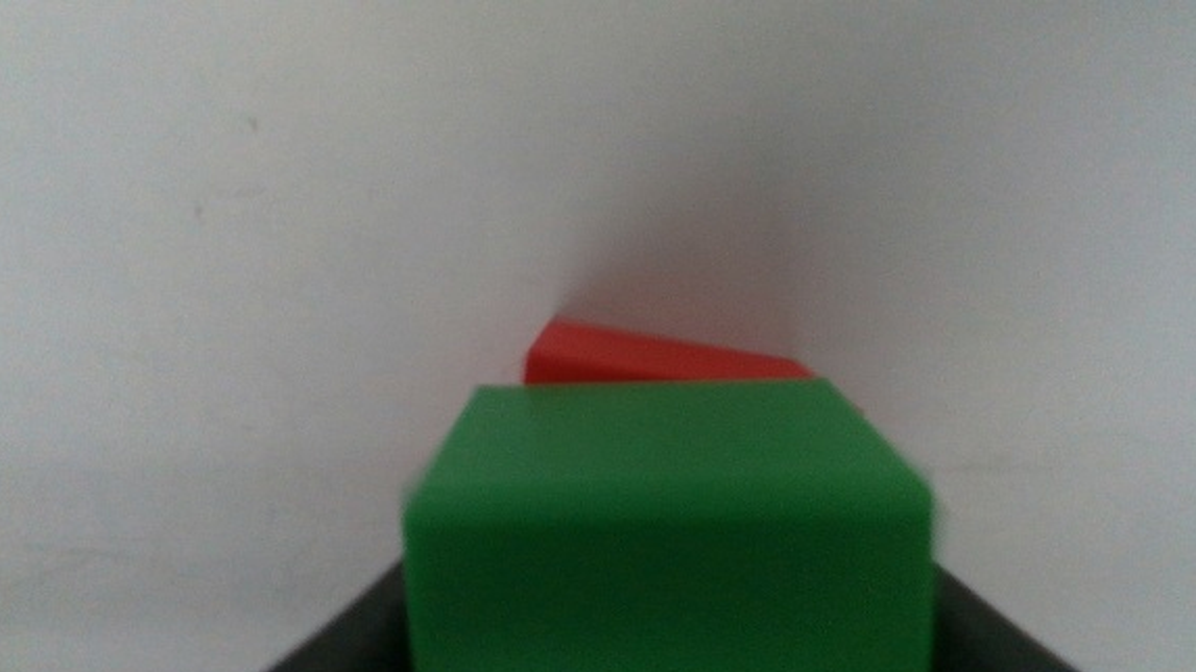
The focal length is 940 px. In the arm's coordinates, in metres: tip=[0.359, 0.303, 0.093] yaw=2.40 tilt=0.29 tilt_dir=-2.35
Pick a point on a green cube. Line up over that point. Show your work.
Green cube: pixel (662, 564)
Spot straight below the gripper: (656, 635)
Gap right in the image ≈ -0.001 m
Gap up in the image ≈ 0.018 m
Image right, in the arm's axes = (cos(yaw), sin(yaw)) = (cos(2.40), sin(2.40)) = (-0.737, 0.675)
Image up, in the arm's axes = (-sin(yaw), cos(yaw)) = (-0.675, -0.737)
Move = gap right * image right + gap up * image up = -0.001 * (-0.737, 0.675) + 0.018 * (-0.675, -0.737) = (-0.011, -0.014) m
Goal = tip + move = (0.359, 0.303) + (-0.011, -0.014) = (0.348, 0.289) m
Distance to move = sqrt((-0.011)^2 + (-0.014)^2) = 0.018 m
Lined up already (within 0.02 m)? 0.018 < 0.02, so yes
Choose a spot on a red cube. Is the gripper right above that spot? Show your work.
Red cube: pixel (654, 357)
Spot straight below the gripper: (656, 635)
Gap right in the image ≈ 0.003 m
Gap up in the image ≈ 0.034 m
Image right, in the arm's axes = (cos(yaw), sin(yaw)) = (cos(2.40), sin(2.40)) = (-0.737, 0.675)
Image up, in the arm's axes = (-sin(yaw), cos(yaw)) = (-0.675, -0.737)
Move = gap right * image right + gap up * image up = 0.003 * (-0.737, 0.675) + 0.034 * (-0.675, -0.737) = (-0.025, -0.023) m
Goal = tip + move = (0.359, 0.303) + (-0.025, -0.023) = (0.334, 0.280) m
Distance to move = sqrt((-0.025)^2 + (-0.023)^2) = 0.034 m
Lined up (within 0.02 m)? 0.034 >= 0.02, so no
